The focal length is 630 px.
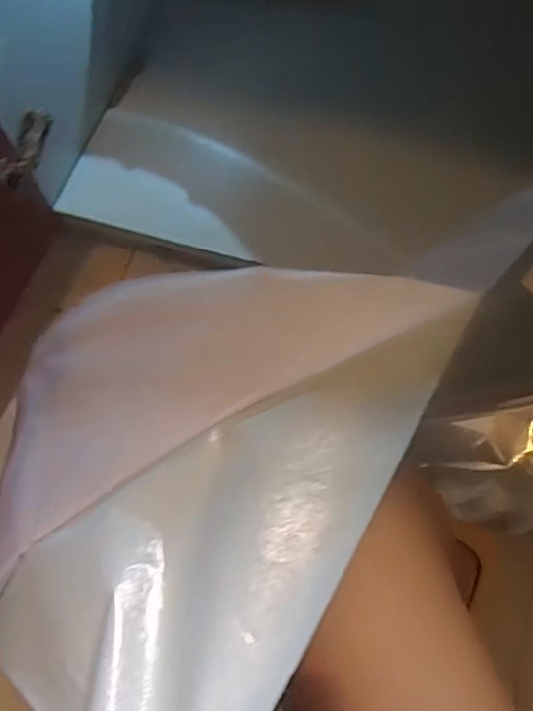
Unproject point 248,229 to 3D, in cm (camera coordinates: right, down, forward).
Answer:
(-2.0, -15.0, 73.5)

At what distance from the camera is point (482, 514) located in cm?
67.9

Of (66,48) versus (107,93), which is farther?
(107,93)

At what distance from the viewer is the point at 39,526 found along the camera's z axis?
380mm

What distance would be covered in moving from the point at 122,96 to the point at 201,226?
0.768 ft

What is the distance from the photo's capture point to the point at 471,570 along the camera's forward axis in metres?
0.671

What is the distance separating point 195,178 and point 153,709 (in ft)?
1.972

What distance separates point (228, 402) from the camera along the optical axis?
390 mm

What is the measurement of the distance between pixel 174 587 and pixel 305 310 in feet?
0.583

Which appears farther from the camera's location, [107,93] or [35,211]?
[107,93]

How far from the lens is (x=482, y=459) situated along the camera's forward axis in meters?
0.698

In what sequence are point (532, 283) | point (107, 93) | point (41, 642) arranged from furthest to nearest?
point (107, 93), point (532, 283), point (41, 642)

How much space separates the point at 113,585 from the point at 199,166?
55.7cm

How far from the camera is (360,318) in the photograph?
15.76 inches

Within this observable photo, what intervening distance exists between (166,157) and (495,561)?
628 millimetres

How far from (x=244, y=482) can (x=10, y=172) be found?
1.509 ft

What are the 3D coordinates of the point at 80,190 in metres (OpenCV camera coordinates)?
(-0.220, -0.199, 0.763)

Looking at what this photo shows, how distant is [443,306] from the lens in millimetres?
390

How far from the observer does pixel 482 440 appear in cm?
70.0

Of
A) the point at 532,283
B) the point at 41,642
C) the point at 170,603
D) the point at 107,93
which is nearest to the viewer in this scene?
the point at 170,603

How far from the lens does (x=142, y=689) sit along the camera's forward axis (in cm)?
30.5

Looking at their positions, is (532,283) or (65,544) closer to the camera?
(65,544)

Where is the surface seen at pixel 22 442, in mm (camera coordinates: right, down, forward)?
(-159, 56, 434)
